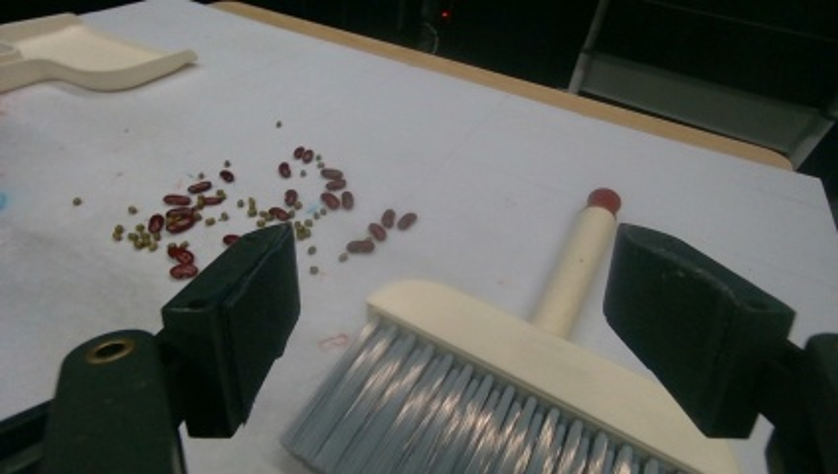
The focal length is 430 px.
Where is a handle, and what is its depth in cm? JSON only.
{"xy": [595, 226], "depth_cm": 28.2}
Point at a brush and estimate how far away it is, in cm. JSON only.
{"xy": [461, 390], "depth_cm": 18.0}
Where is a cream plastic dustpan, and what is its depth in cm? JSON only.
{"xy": [54, 48], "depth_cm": 43.3}
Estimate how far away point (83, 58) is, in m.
0.425
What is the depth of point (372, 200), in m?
0.296
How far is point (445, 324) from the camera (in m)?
0.197
